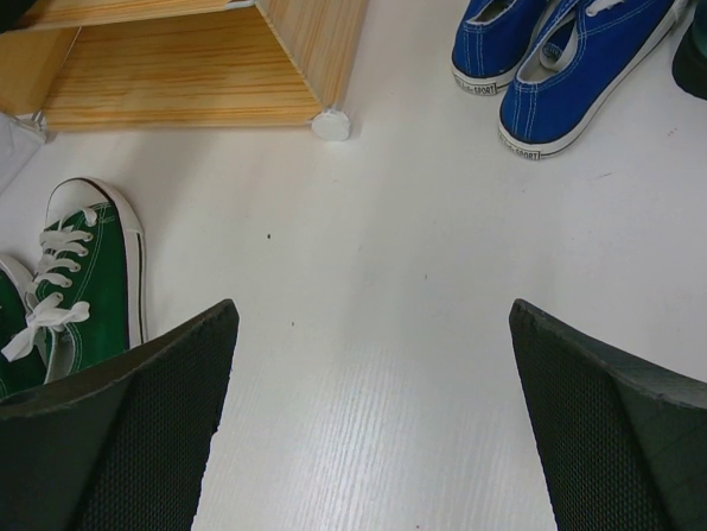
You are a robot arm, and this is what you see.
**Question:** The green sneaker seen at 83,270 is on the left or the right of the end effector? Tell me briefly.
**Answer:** left

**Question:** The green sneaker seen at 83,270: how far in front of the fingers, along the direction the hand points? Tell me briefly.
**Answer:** Around 174mm to go.

